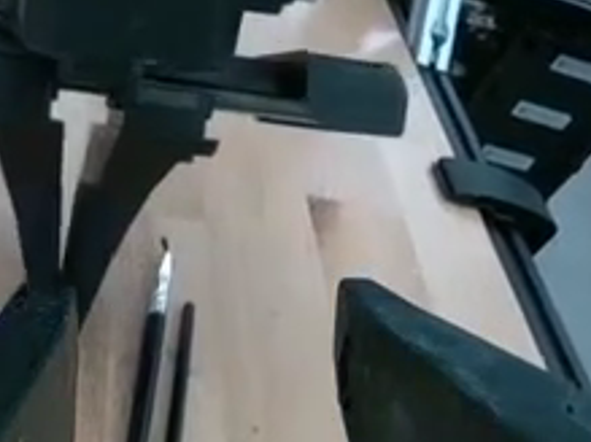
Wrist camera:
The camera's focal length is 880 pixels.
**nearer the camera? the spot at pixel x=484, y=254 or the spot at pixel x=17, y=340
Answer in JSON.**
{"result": "spot at pixel x=17, y=340"}

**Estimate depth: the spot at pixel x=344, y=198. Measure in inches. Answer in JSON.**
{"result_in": 14.9}

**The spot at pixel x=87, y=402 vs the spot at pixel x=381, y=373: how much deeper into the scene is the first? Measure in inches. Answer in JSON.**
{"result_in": 6.1}

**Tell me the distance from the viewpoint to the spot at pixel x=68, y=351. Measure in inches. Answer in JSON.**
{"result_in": 3.6}

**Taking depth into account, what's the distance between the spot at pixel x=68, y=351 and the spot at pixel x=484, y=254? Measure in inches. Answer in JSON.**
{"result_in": 12.6}

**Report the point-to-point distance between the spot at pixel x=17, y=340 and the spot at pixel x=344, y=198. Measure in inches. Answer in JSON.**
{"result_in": 11.7}

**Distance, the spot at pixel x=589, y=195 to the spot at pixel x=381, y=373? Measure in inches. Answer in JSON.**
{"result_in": 90.2}

